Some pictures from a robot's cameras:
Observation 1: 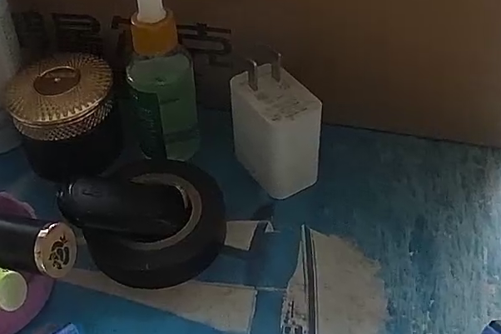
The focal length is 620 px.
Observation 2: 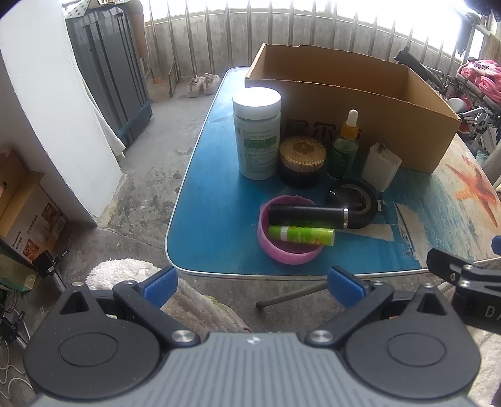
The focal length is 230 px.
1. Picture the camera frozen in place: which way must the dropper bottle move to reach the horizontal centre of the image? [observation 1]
right
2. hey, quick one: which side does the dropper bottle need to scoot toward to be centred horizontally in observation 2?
left
